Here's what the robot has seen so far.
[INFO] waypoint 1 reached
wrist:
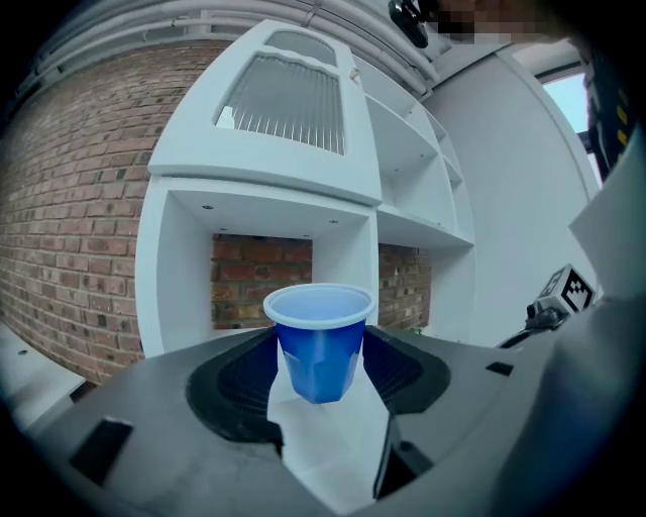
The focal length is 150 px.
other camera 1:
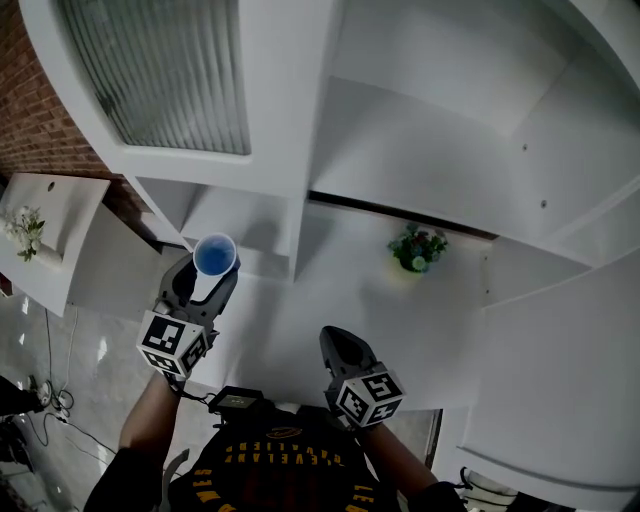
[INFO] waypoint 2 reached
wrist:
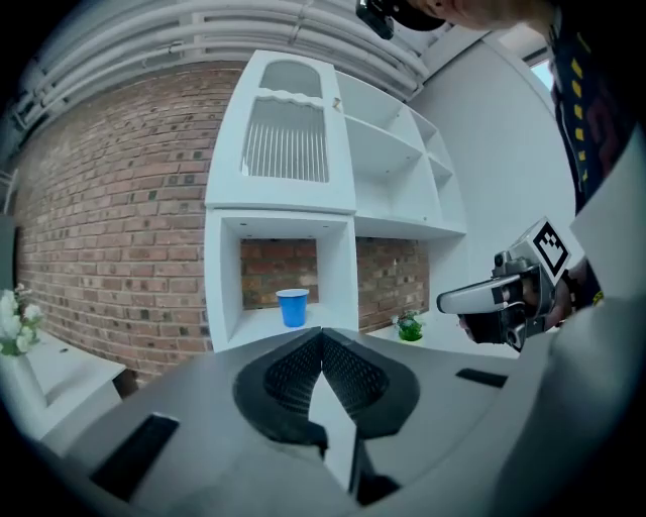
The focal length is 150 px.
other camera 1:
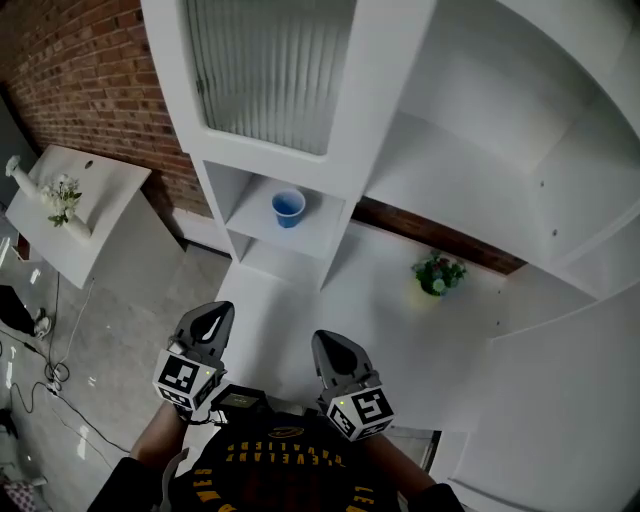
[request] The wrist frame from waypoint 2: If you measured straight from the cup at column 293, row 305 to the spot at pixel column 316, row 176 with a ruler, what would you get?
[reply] My estimate is 284 millimetres.
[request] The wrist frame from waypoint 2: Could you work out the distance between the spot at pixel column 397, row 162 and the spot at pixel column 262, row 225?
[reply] Approximately 632 millimetres.
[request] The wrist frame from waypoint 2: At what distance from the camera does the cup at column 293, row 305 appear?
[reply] I'd say 318 millimetres.
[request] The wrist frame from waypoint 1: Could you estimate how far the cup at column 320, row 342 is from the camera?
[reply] Somewhere near 72 millimetres.
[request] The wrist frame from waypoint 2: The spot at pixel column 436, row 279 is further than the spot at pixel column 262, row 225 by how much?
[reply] Roughly 434 millimetres farther from the camera.
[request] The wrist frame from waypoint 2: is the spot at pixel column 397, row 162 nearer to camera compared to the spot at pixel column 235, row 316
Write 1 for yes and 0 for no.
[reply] 0
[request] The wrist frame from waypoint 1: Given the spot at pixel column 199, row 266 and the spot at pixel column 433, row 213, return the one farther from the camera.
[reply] Probably the spot at pixel column 433, row 213.
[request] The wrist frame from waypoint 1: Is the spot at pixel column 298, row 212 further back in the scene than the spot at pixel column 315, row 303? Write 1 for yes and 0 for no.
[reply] 1
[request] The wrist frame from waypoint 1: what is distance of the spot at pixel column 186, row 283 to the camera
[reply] 176 millimetres or so.
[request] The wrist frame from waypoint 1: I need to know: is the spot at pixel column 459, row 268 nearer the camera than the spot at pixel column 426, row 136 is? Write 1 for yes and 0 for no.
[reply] 0
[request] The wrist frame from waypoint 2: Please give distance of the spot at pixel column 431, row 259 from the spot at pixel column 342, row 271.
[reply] They're about 735 millimetres apart.
